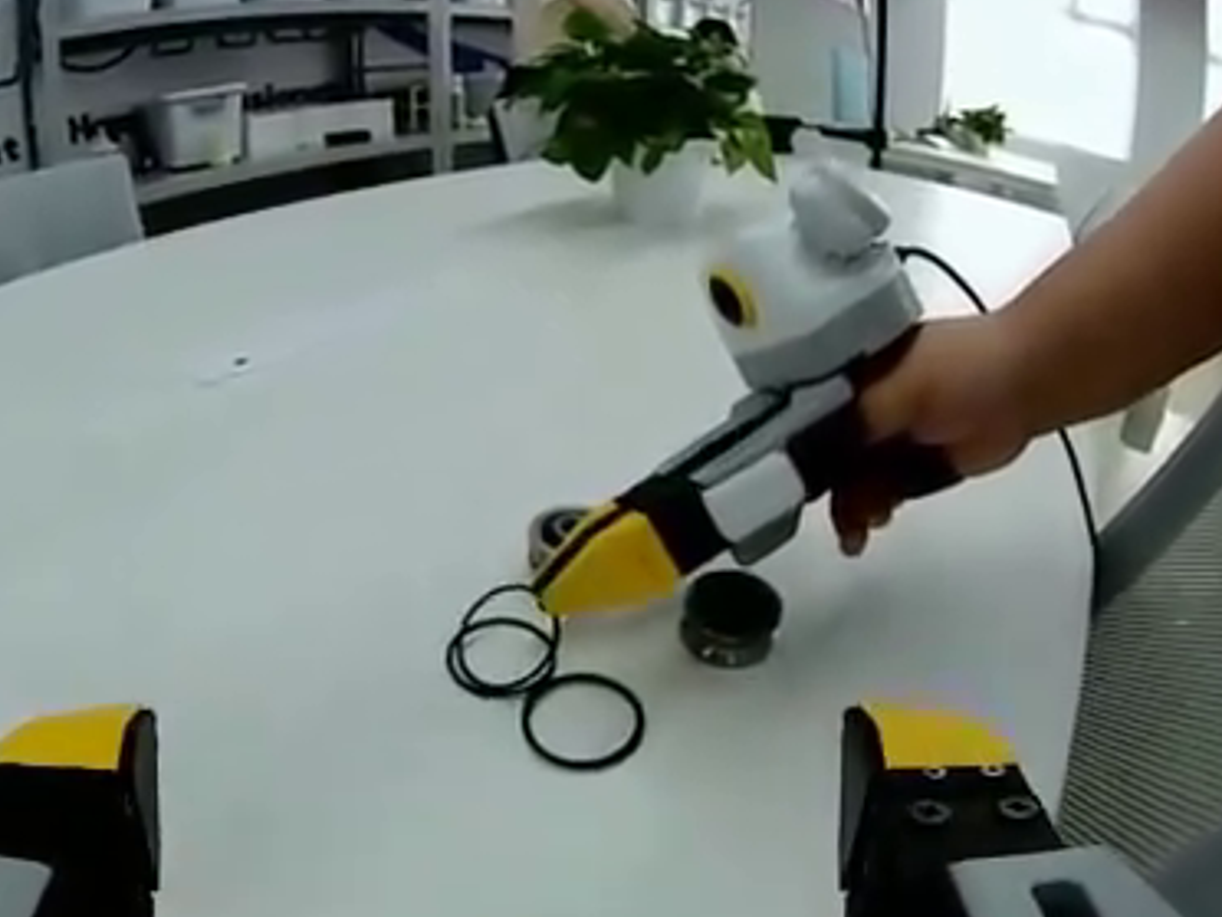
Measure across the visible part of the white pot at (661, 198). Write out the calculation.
True span: about 12.6 cm
Edge pixels: (615, 202), (702, 185)
Span in the image = sqrt((702 - 615)^2 + (202 - 185)^2) = 89 px
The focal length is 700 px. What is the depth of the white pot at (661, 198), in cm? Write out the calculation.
Depth = focal length * true span / span in the image = 700 * 12.6 / 89 = 99.1 cm
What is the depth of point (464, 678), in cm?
25.6
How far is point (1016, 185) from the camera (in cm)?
320.6
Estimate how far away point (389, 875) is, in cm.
17.9
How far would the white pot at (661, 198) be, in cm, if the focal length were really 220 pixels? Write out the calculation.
Depth = focal length * true span / span in the image = 220 * 12.6 / 89 = 31.1 cm
